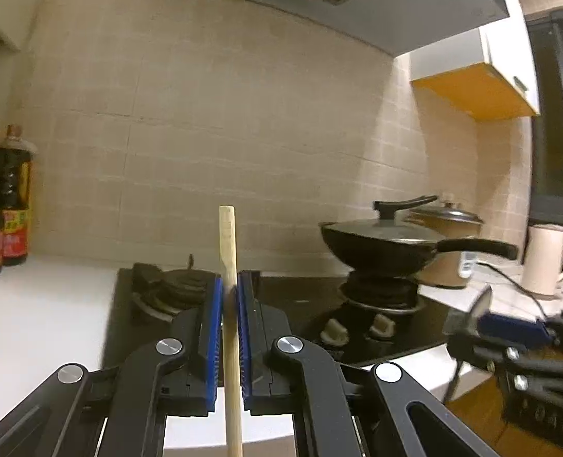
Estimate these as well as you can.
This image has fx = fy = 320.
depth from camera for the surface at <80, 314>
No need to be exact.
38 cm.
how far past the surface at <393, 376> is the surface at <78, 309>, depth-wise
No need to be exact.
32 cm.
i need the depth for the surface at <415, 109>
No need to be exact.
105 cm.
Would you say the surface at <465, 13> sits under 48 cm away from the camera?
No.
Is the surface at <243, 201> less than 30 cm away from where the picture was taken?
No.
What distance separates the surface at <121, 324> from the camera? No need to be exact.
38 cm.
